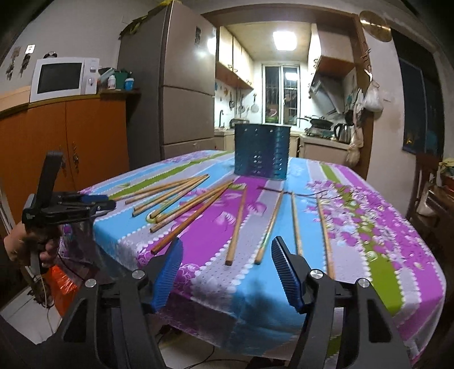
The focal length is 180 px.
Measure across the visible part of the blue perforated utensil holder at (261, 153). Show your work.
True size ≈ 14.1 cm
Edge pixels: (234, 149), (288, 153)
Apparent size = √((288 - 234)² + (153 - 149)²) = 54 px
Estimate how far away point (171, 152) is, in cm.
97.2
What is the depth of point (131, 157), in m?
1.086
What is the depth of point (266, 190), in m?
0.359
